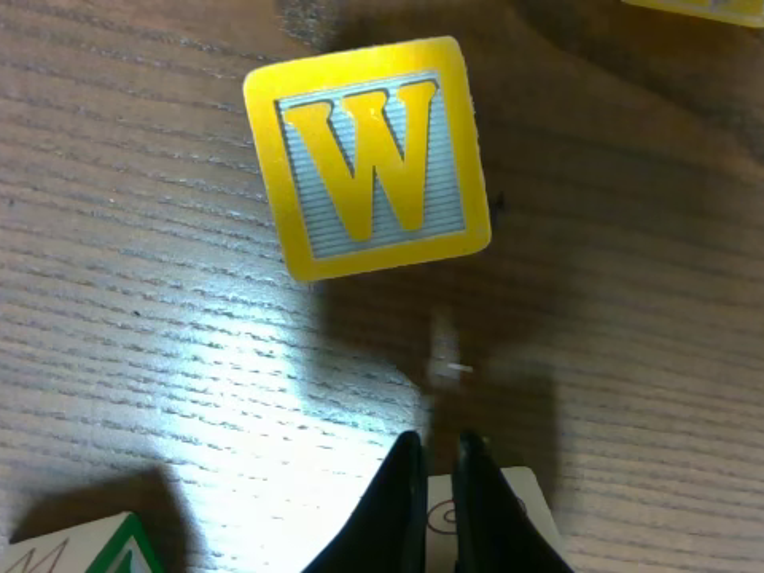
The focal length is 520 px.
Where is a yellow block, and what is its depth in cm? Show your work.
Location: (362, 112)
Endpoints: (350, 51), (386, 267)
Size in pixels = √((386 − 350)² + (267 − 51)²) = 219 px
Physical size ≈ 3.0 cm
Depth = focal length × physical size ÷ size in pixels = 520 × 3.0 ÷ 219 = 7.1 cm
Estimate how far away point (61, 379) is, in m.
0.108
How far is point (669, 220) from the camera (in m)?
0.106
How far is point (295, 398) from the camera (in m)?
0.111
